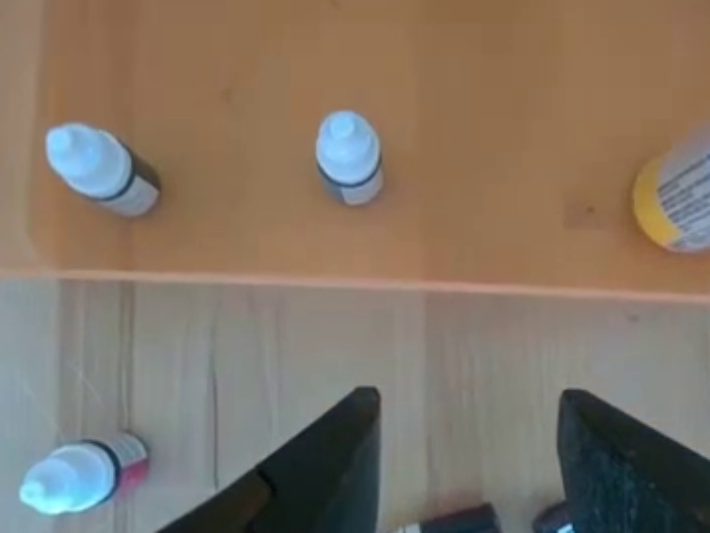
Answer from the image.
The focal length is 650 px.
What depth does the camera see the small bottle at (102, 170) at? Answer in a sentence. The small bottle at (102, 170) is at a depth of 169mm.
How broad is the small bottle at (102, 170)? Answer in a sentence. For the small bottle at (102, 170), the width is 17mm.
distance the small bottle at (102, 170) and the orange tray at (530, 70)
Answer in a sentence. Taking depth into account, the small bottle at (102, 170) and the orange tray at (530, 70) are 136mm apart.
